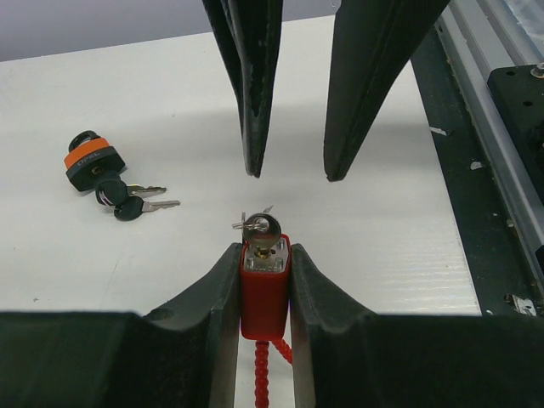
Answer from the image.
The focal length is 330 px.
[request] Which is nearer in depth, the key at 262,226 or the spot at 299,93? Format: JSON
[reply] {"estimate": "key at 262,226"}
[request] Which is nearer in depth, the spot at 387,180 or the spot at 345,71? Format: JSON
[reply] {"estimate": "spot at 345,71"}
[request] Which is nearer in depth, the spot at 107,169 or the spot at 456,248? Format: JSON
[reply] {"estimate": "spot at 456,248"}
